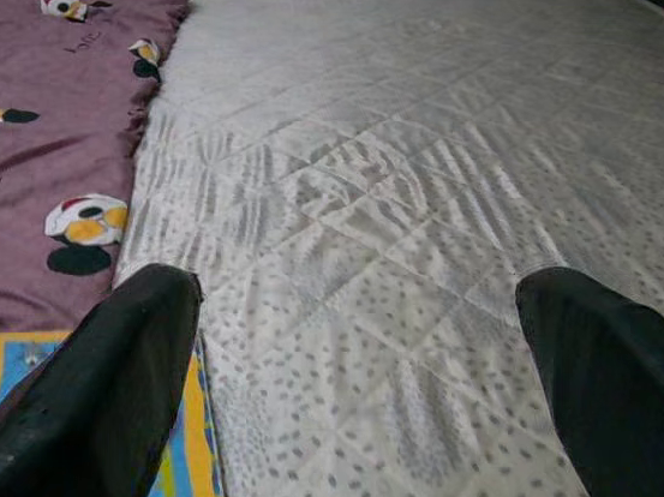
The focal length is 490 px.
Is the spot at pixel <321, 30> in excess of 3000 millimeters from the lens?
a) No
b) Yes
a
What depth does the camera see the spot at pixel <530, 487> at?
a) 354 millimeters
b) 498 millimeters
a
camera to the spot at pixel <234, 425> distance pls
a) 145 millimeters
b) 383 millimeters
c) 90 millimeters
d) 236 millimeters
b
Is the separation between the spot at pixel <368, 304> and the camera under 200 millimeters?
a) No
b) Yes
a
